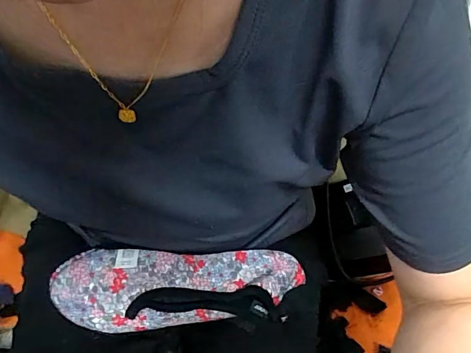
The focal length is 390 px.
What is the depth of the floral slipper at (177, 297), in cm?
38.5
